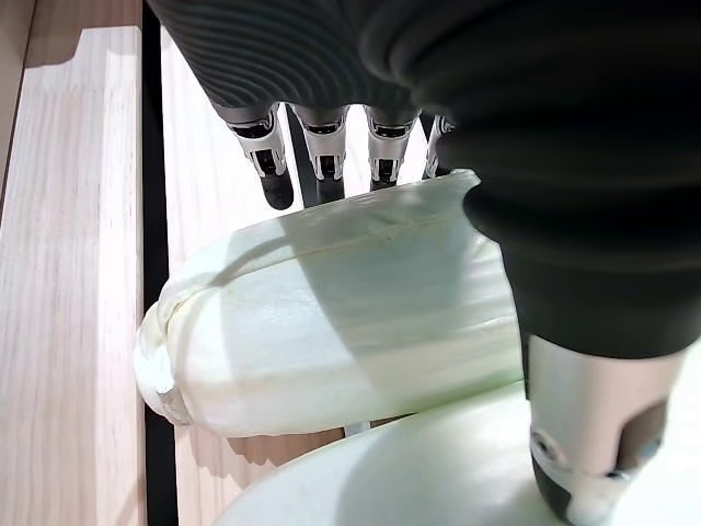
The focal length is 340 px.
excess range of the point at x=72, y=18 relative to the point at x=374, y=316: 8.6 cm
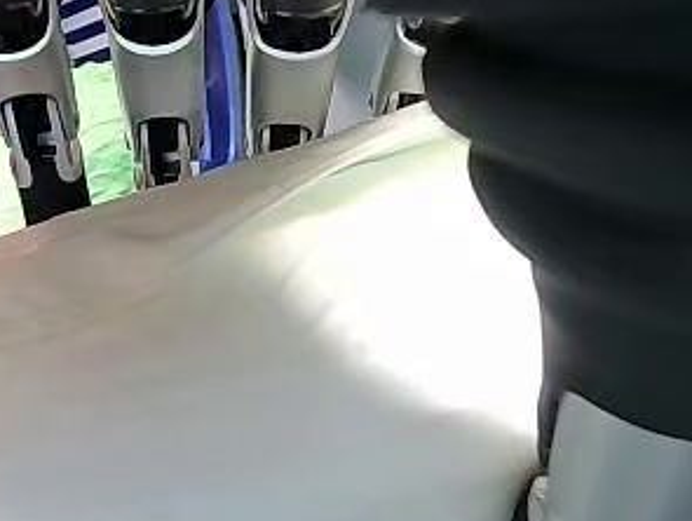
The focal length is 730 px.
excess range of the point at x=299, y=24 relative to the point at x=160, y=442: 2.6 cm
